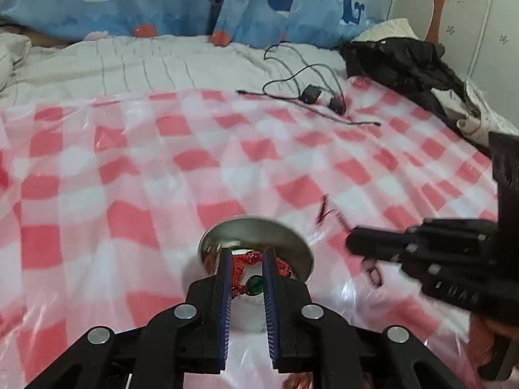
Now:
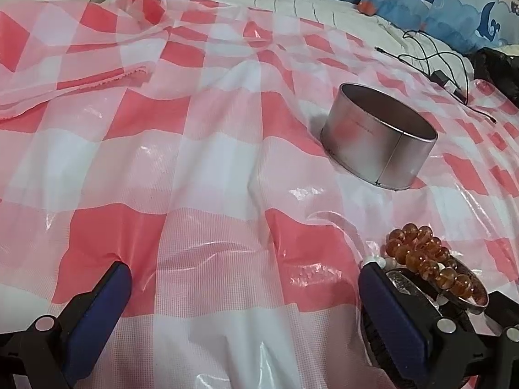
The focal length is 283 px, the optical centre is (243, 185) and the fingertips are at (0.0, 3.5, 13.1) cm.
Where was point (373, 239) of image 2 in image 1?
out of view
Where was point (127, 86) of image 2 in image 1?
[12, 330]
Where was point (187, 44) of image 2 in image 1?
[39, 221]
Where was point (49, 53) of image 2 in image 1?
out of view
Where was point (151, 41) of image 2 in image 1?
[7, 251]
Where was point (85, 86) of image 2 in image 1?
out of view
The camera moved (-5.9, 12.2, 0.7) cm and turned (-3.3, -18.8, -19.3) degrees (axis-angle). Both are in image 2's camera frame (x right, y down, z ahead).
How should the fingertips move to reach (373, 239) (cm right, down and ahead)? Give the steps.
In image 1: out of view, so can't triangulate
Estimated depth ≈ 16.1 cm
Right of the camera ≈ 8.1 cm
Down from the camera ≈ 3.4 cm
Offset = (right, down, depth) − fingertips = (8.1, 3.4, 16.1) − (0.0, 3.5, 13.1) = (8.1, -0.1, 3.0) cm
Between the fingers? no
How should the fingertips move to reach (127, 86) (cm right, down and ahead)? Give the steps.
In image 1: (12, 330)
Lens distortion: too large to triangulate
Estimated depth ≈ 19.6 cm
Right of the camera ≈ -9.0 cm
Down from the camera ≈ -7.7 cm
Offset = (right, down, depth) − fingertips = (-9.0, -7.7, 19.6) − (0.0, 3.5, 13.1) = (-9.0, -11.2, 6.5) cm
Between the fingers? no
